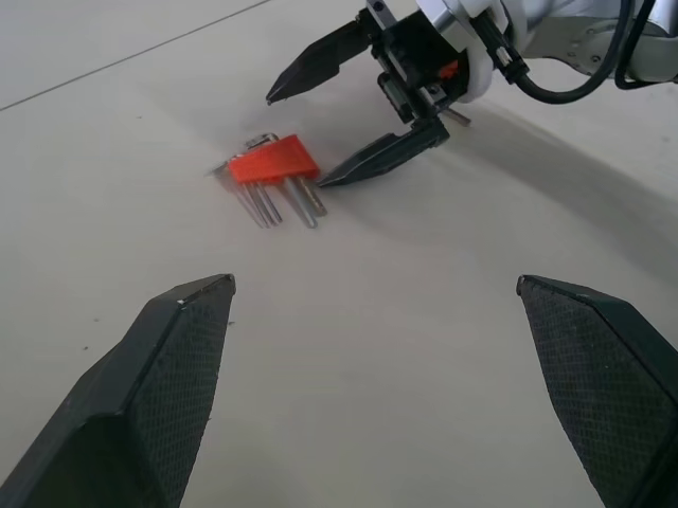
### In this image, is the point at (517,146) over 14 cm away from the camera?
yes

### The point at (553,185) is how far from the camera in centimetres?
29.5 cm

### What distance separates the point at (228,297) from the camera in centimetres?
10.0 cm

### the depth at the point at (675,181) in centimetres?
32.9 cm

